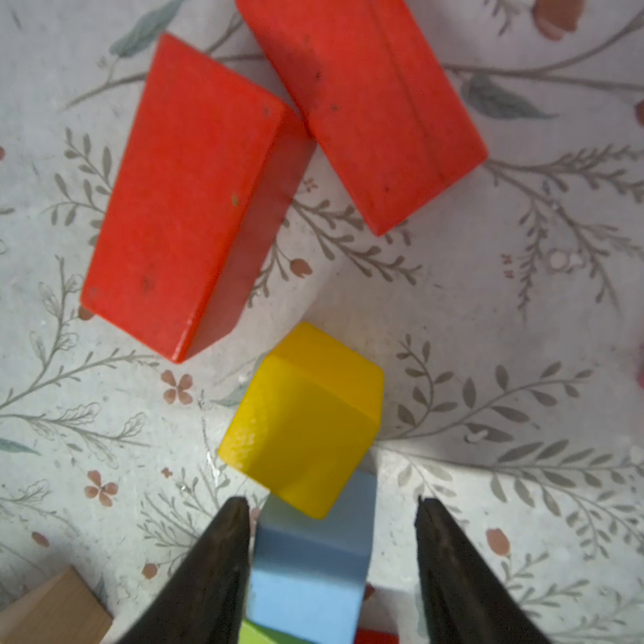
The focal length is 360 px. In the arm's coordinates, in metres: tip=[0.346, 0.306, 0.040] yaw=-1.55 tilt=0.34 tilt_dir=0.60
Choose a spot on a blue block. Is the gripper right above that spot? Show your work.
Blue block: pixel (310, 564)
Going straight down, the gripper lands at: (335, 520)
Gap right in the picture ≈ -0.005 m
Gap up in the picture ≈ -0.007 m
Picture right, in the arm's axes = (cos(yaw), sin(yaw)) = (cos(-1.55), sin(-1.55)) = (0.021, -1.000)
Picture up, in the arm's axes = (-sin(yaw), cos(yaw)) = (1.000, 0.021)
Move = gap right · picture right + gap up · picture up = -0.005 · (0.021, -1.000) + (-0.007) · (1.000, 0.021) = (-0.007, 0.005) m
Target = tip + move = (0.346, 0.306) + (-0.007, 0.005) = (0.339, 0.311) m
Distance to move = √((-0.007)² + 0.005²) = 0.009 m
Lined up (within 0.02 m)? 0.009 < 0.02, so yes
